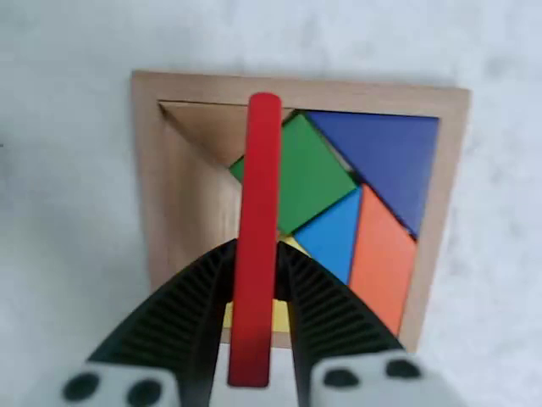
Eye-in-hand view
[request] The spot at (72, 234) from the spot at (42, 50), distance in centimetres?
[reply] 8.4 centimetres
[request] I'd like to know the distance between the spot at (489, 166) and the spot at (384, 20). Give it in centimetres.
[reply] 7.0 centimetres
[request] Estimate how far from the lens the spot at (489, 166) is. Give it in centimetres.
[reply] 15.4 centimetres
[request] Report the depth value at the spot at (367, 283). Give it in centimetres.
[reply] 17.3 centimetres
[request] From where this photo was taken, how far away is the spot at (384, 20) in centimetres?
[reply] 14.2 centimetres
